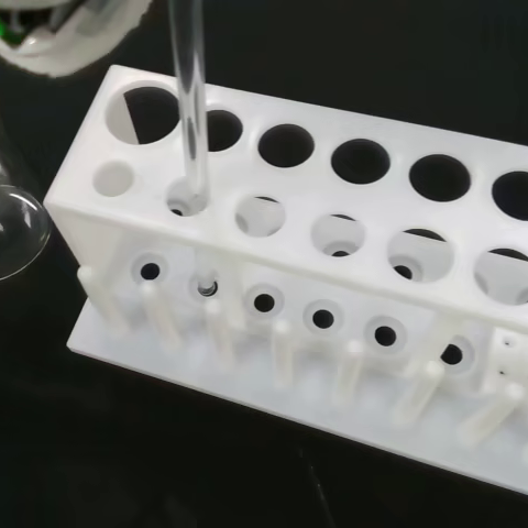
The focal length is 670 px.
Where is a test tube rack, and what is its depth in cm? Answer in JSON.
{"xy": [374, 248], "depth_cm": 23.1}
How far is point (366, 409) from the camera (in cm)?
28.9
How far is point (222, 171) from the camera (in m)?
0.252
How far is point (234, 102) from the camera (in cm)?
26.6
